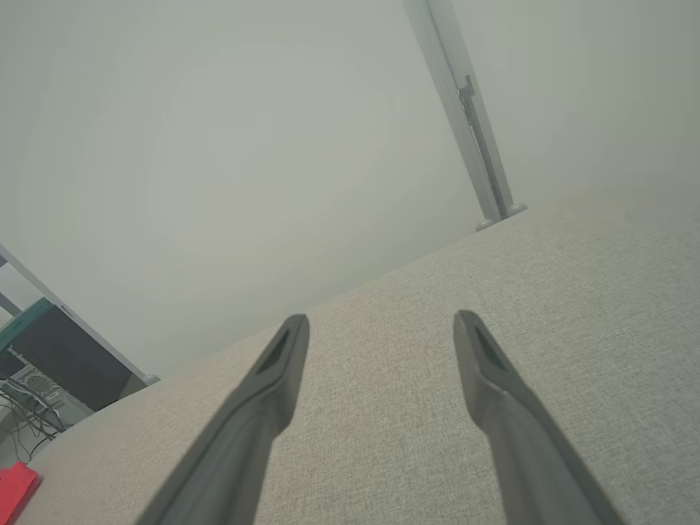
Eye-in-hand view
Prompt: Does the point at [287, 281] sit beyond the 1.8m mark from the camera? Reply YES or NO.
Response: NO

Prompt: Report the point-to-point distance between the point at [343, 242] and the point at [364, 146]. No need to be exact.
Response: 0.20m

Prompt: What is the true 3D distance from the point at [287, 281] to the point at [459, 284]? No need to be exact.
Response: 0.49m

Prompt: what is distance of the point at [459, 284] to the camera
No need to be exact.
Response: 0.37m

